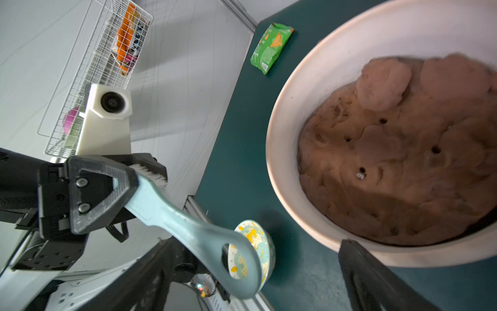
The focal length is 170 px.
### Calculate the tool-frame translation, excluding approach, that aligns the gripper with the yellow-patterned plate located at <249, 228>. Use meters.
Left by 0.006 meters / down by 0.218 meters

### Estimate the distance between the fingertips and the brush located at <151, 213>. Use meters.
0.079 meters

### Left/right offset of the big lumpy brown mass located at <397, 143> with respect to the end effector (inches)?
Right by 5.6 inches

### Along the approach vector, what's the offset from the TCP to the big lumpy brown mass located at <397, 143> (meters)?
0.097 meters

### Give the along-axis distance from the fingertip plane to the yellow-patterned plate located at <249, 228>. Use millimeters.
209 millimeters

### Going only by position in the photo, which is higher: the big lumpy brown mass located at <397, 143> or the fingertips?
The big lumpy brown mass located at <397, 143>

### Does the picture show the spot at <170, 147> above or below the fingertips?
Above

